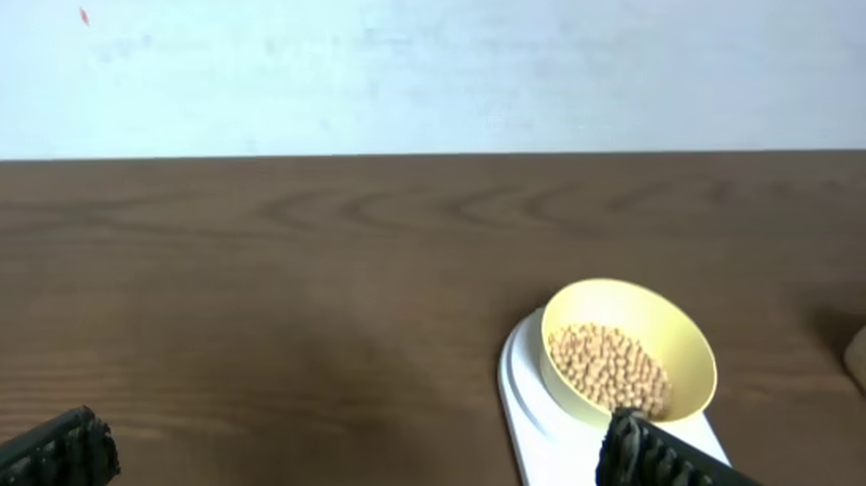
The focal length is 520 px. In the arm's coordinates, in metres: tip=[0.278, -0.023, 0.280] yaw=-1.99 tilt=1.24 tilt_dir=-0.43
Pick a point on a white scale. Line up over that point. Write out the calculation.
White scale: pixel (556, 443)
Where the gripper would land: below the image
Offset right in the image ~ 0.150 m
Offset up in the image ~ 0.127 m
Image right, in the arm's axes = (cos(yaw), sin(yaw)) = (cos(-1.99), sin(-1.99)) = (-0.407, -0.913)
Image up, in the arm's axes = (-sin(yaw), cos(yaw)) = (0.913, -0.407)
Move = offset right * image right + offset up * image up = 0.150 * (-0.407, -0.913) + 0.127 * (0.913, -0.407) = (0.055, -0.189) m
Goal = tip + move = (0.278, -0.023) + (0.055, -0.189) = (0.333, -0.212) m
Distance to move = sqrt(0.055**2 + (-0.189)**2) = 0.197 m
Lined up before the move (within 0.02 m)? 0.197 >= 0.02, so no
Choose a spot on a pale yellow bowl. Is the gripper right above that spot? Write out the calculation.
Pale yellow bowl: pixel (609, 302)
Where the gripper would land: below the image
Offset right in the image ~ 0.203 m
Offset up in the image ~ 0.224 m
Image right, in the arm's axes = (cos(yaw), sin(yaw)) = (cos(-1.99), sin(-1.99)) = (-0.407, -0.913)
Image up, in the arm's axes = (-sin(yaw), cos(yaw)) = (0.913, -0.407)
Move = offset right * image right + offset up * image up = 0.203 * (-0.407, -0.913) + 0.224 * (0.913, -0.407) = (0.122, -0.277) m
Goal = tip + move = (0.278, -0.023) + (0.122, -0.277) = (0.400, -0.300) m
Distance to move = sqrt(0.122**2 + (-0.277)**2) = 0.303 m
Lined up (within 0.02 m)? 0.303 >= 0.02, so no
